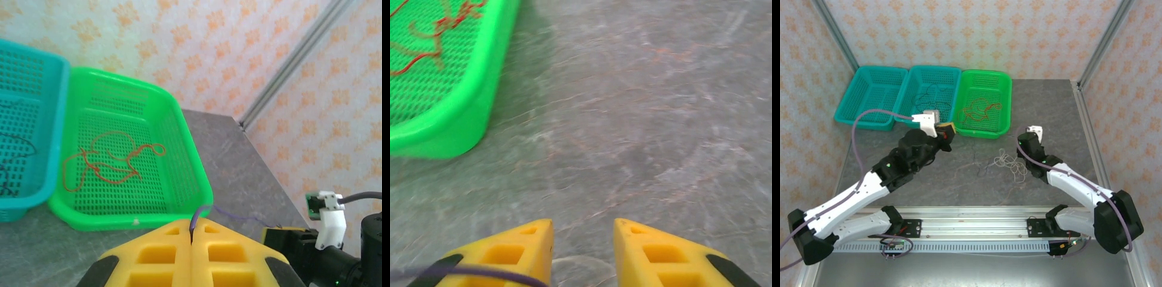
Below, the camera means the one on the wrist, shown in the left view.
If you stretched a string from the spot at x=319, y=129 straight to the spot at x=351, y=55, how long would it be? 8.7 inches
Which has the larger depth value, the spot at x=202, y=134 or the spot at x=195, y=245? The spot at x=202, y=134
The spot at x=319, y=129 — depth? 28.5 inches
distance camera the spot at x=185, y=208 17.4 inches
